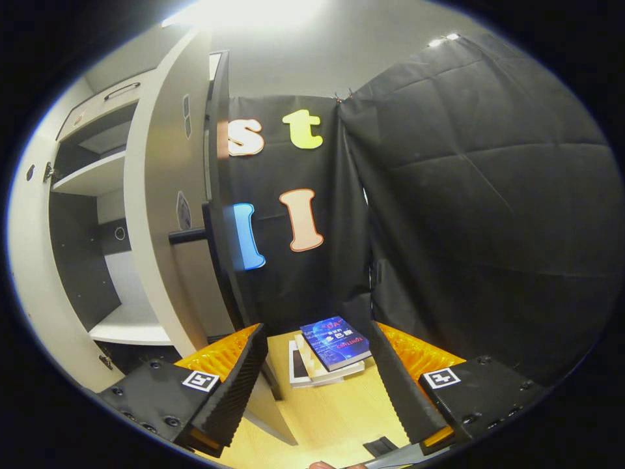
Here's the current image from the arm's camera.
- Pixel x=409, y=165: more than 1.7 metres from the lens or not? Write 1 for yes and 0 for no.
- 0
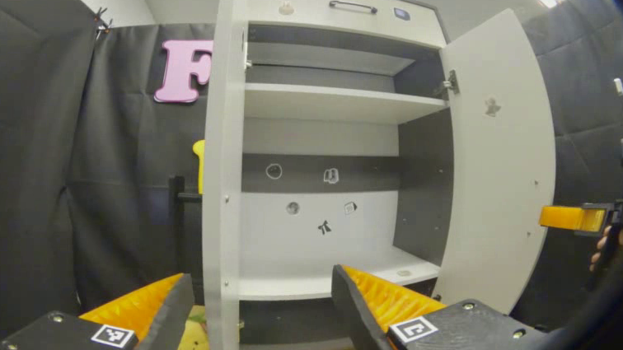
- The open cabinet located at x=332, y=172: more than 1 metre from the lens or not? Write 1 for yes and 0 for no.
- 0
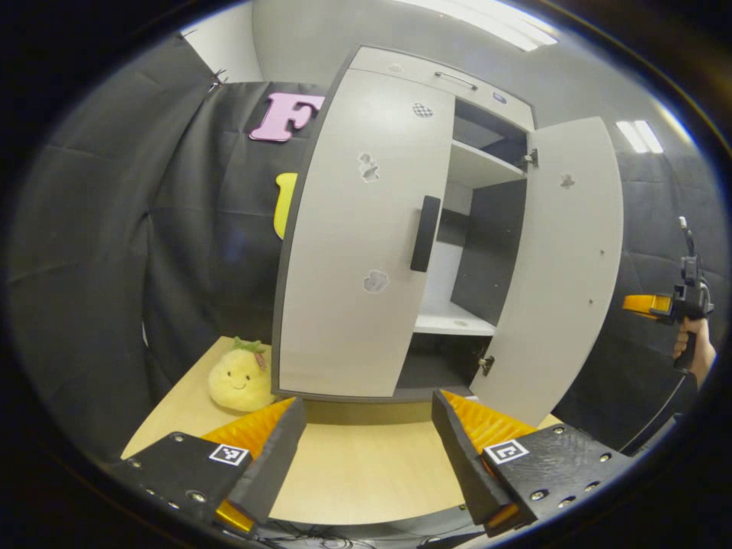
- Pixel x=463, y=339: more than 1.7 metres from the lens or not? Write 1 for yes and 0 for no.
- 0
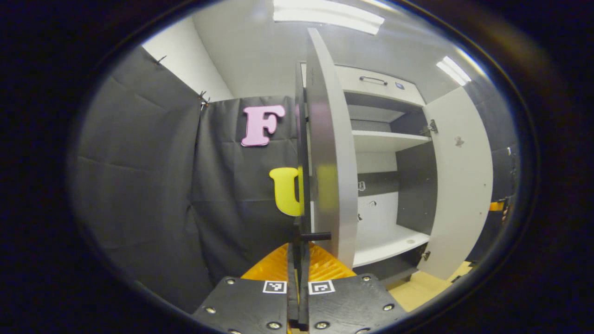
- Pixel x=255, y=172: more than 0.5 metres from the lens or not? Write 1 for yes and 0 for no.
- 1
